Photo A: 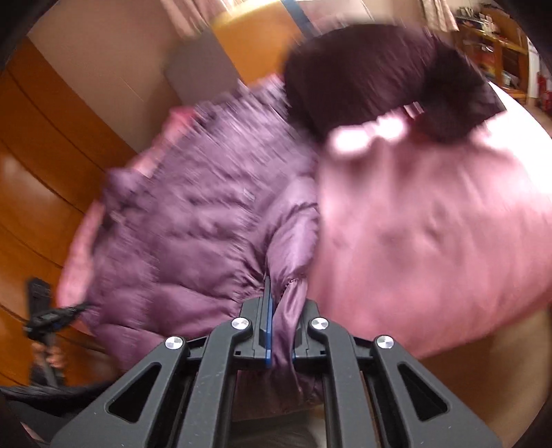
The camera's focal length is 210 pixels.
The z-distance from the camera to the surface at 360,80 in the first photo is 203 millimeters.
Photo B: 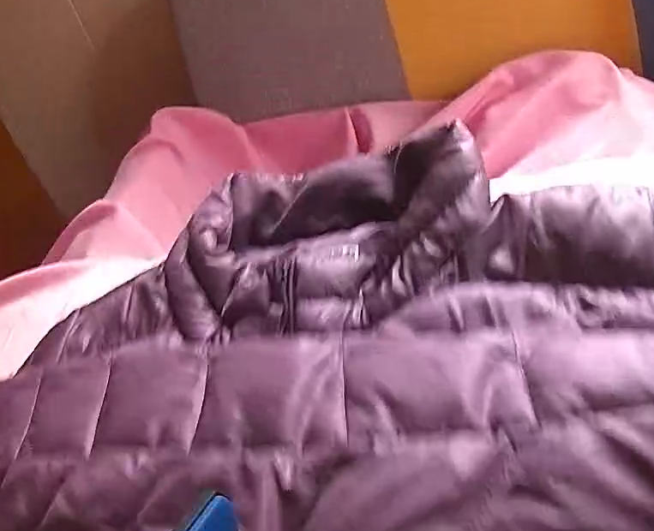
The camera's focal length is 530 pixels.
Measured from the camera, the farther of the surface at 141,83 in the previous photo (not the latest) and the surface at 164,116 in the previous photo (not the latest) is the surface at 164,116 in the previous photo (not the latest).
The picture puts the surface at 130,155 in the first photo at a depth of 1430 millimeters.
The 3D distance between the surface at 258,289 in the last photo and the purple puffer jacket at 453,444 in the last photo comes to 155 millimeters.
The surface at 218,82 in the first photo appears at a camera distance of 917 millimeters.
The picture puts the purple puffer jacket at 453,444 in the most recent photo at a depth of 134 millimeters.
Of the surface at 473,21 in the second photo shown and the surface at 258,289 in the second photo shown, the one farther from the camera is the surface at 473,21 in the second photo shown.
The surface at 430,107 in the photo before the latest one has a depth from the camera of 202 millimeters.
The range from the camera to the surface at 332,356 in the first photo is 61 millimeters.
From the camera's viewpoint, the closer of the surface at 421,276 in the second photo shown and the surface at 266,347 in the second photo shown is the surface at 266,347 in the second photo shown.
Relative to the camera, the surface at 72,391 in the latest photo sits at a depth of 231 millimeters.
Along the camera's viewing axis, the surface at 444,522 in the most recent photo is 115 millimeters out.
